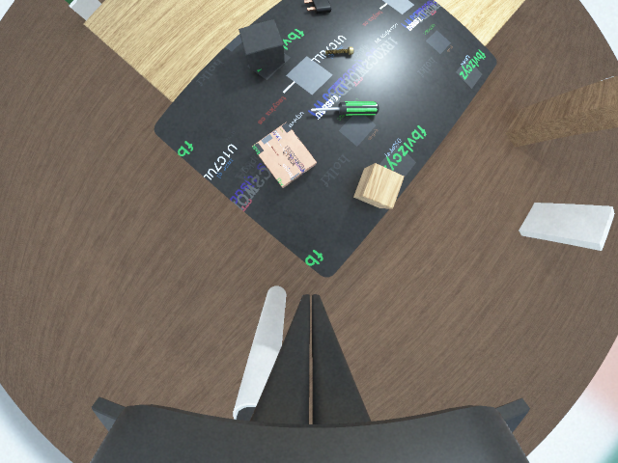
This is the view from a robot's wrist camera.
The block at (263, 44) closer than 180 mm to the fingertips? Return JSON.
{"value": false}
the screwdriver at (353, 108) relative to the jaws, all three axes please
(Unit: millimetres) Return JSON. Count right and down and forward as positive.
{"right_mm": 68, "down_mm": -163, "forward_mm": 290}
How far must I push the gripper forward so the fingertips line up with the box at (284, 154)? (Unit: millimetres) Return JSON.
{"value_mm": 264}
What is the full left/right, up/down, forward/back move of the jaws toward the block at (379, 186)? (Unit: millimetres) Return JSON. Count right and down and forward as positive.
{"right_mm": 95, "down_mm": -42, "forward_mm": 230}
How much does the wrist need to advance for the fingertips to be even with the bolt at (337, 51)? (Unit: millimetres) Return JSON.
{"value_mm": 318}
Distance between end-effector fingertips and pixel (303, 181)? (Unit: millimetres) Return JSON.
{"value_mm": 291}
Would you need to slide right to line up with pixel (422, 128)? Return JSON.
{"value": true}
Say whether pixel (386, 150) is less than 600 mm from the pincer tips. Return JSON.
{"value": true}
